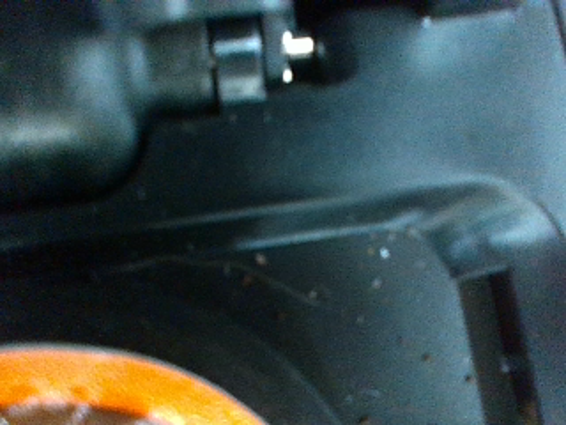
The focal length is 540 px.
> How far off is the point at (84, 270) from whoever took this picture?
55 mm
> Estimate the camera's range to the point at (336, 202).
54 mm
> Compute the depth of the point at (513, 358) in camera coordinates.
58 mm
